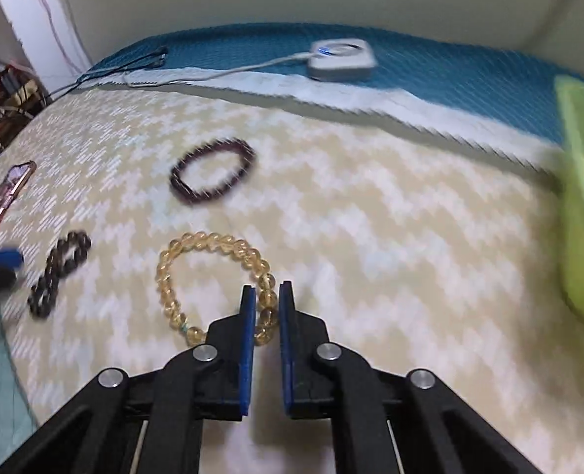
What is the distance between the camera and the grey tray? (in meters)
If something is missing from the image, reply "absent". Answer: absent
Of the surface at (297,296) and the surface at (139,181), which has the smaller depth? Answer: the surface at (297,296)
depth from camera for the surface at (351,187)
(in meters) Answer: 0.156m
